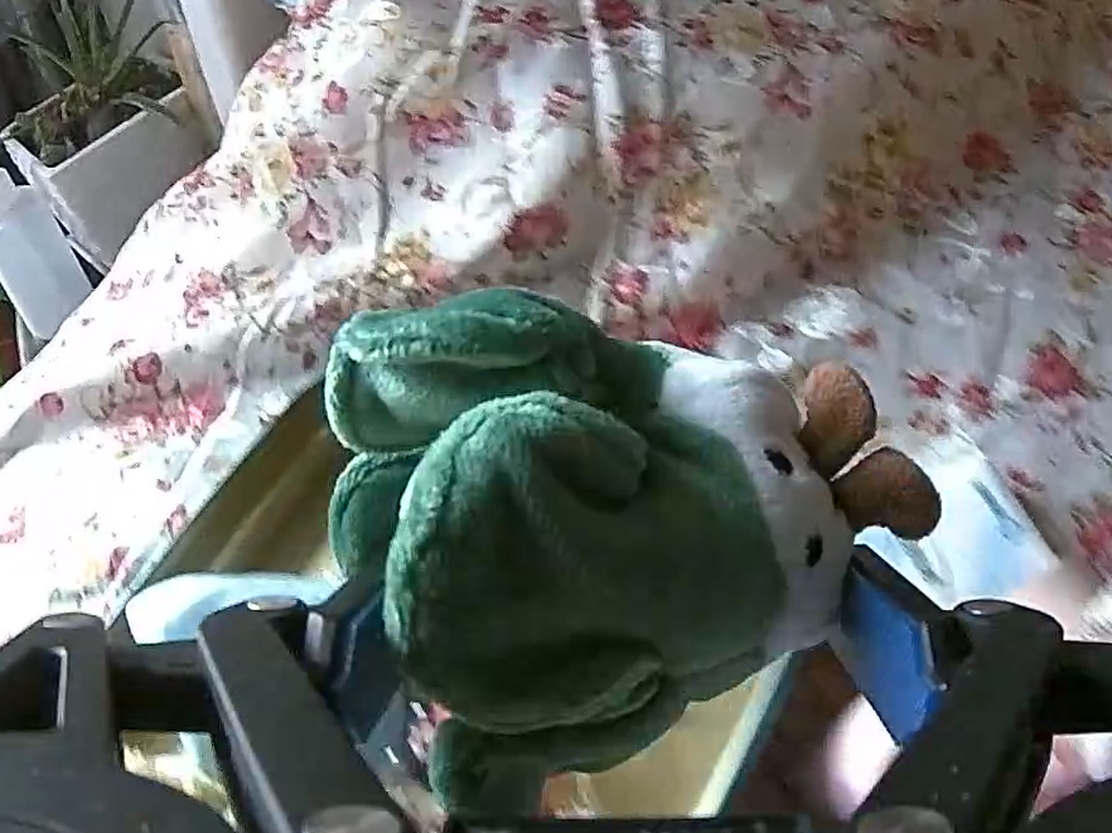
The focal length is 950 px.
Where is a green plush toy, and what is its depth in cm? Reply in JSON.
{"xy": [593, 527], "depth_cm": 10.1}
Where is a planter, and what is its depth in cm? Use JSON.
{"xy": [102, 192], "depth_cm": 54.9}
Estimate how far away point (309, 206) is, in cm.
39.2
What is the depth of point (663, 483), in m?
0.109
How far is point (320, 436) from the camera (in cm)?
34.6
